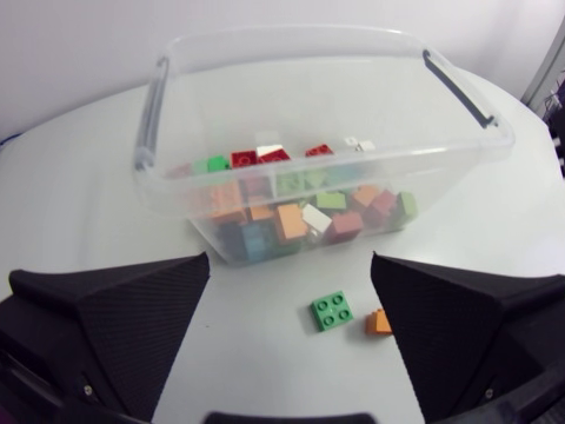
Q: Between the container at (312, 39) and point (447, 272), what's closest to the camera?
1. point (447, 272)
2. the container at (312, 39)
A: 1
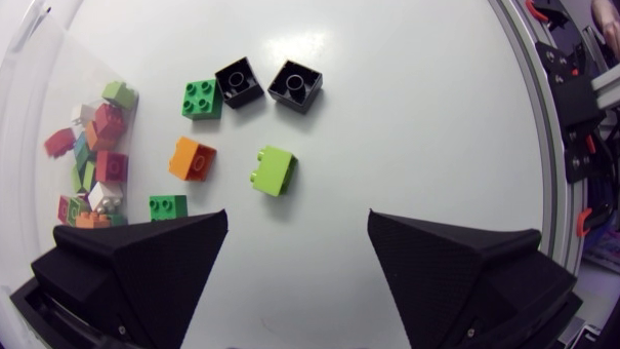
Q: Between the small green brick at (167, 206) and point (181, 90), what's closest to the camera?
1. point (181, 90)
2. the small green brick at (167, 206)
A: 2
